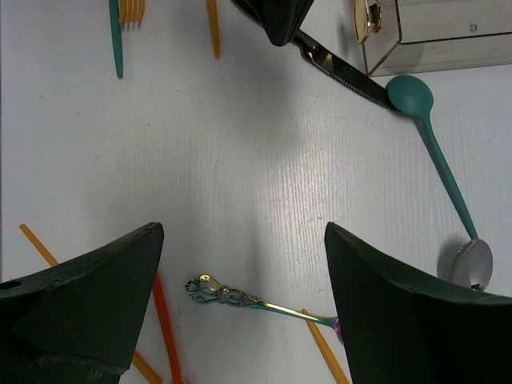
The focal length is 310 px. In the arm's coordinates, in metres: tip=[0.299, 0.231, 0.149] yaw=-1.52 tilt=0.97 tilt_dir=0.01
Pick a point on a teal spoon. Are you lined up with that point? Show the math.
Teal spoon: pixel (411, 96)
Going straight down, the gripper lands at: (241, 227)
Offset right in the image ≈ 0.154 m
Offset up in the image ≈ 0.119 m
Image right, in the arm's axes = (cos(yaw), sin(yaw)) = (cos(-1.52), sin(-1.52)) = (0.051, -0.999)
Image up, in the arm's axes = (-sin(yaw), cos(yaw)) = (0.999, 0.051)
Move = offset right · image right + offset up · image up = 0.154 · (0.051, -0.999) + 0.119 · (0.999, 0.051) = (0.127, -0.148) m
Goal = tip + move = (0.299, 0.231) + (0.127, -0.148) = (0.426, 0.083) m
Length of the move = √(0.127² + (-0.148)²) = 0.195 m
Lined up (within 0.02 m)? 0.195 ≥ 0.02, so no
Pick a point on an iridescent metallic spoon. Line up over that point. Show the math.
Iridescent metallic spoon: pixel (205, 291)
Going straight down, the gripper lands at: (241, 227)
Offset right in the image ≈ -0.032 m
Offset up in the image ≈ -0.057 m
Image right, in the arm's axes = (cos(yaw), sin(yaw)) = (cos(-1.52), sin(-1.52)) = (0.051, -0.999)
Image up, in the arm's axes = (-sin(yaw), cos(yaw)) = (0.999, 0.051)
Move = offset right · image right + offset up · image up = -0.032 · (0.051, -0.999) + (-0.057) · (0.999, 0.051) = (-0.059, 0.029) m
Goal = tip + move = (0.299, 0.231) + (-0.059, 0.029) = (0.240, 0.260) m
Length of the move = √((-0.059)² + 0.029²) = 0.066 m
Lined up to begin with (within 0.02 m)? 0.066 ≥ 0.02, so no
